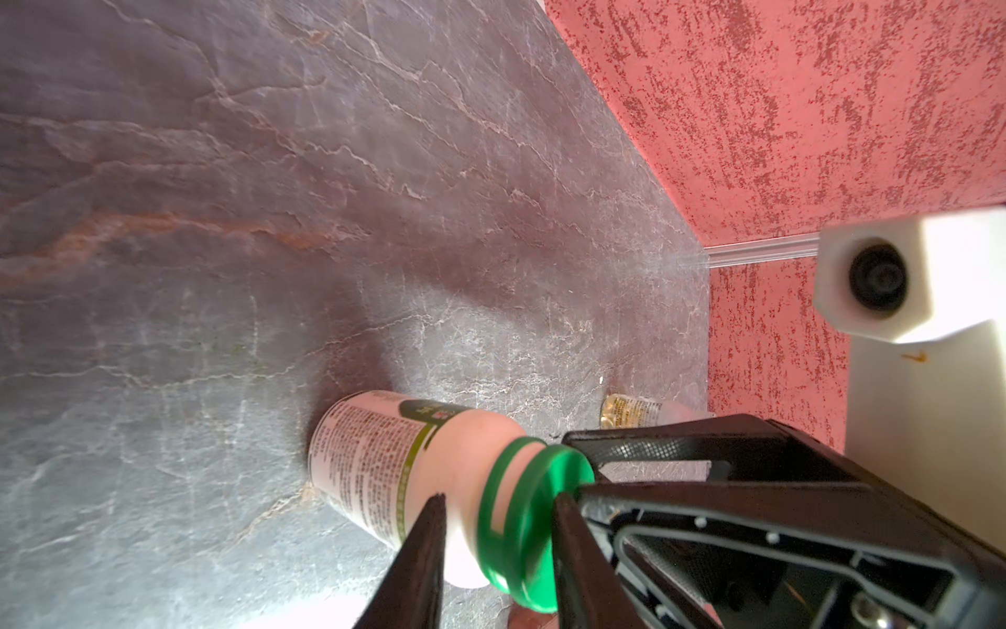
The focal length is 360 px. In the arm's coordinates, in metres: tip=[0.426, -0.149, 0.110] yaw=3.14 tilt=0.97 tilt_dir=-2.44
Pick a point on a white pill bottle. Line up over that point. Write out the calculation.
White pill bottle: at (400, 448)
Spot straight below the gripper: (496, 517)
Error right in the image ~ -0.003 m
Error up in the image ~ 0.010 m
Image right, in the arm's axes = (cos(yaw), sin(yaw)) = (cos(3.14), sin(3.14)) = (-1.000, 0.002)
Image up, in the arm's axes = (-sin(yaw), cos(yaw)) = (-0.002, -1.000)
Move = error right * image right + error up * image up = -0.003 * (-1.000, 0.002) + 0.010 * (-0.002, -1.000) = (0.003, -0.010) m
Goal = tip + move = (0.426, -0.149) + (0.003, -0.010) = (0.429, -0.159) m
Length of the move = sqrt(0.003**2 + (-0.010)**2) = 0.010 m
Already lined up (within 0.02 m)? 0.010 < 0.02, so yes
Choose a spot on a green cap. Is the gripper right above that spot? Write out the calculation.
Green cap: at (515, 555)
Spot straight below the gripper: (496, 517)
Error right in the image ~ -0.001 m
Error up in the image ~ -0.006 m
Image right, in the arm's axes = (cos(yaw), sin(yaw)) = (cos(3.14), sin(3.14)) = (-1.000, 0.002)
Image up, in the arm's axes = (-sin(yaw), cos(yaw)) = (-0.002, -1.000)
Move = error right * image right + error up * image up = -0.001 * (-1.000, 0.002) + (-0.006) * (-0.002, -1.000) = (0.001, 0.006) m
Goal = tip + move = (0.426, -0.149) + (0.001, 0.006) = (0.427, -0.143) m
Length of the move = sqrt(0.001**2 + 0.006**2) = 0.006 m
Lined up (within 0.02 m)? 0.006 < 0.02, so yes
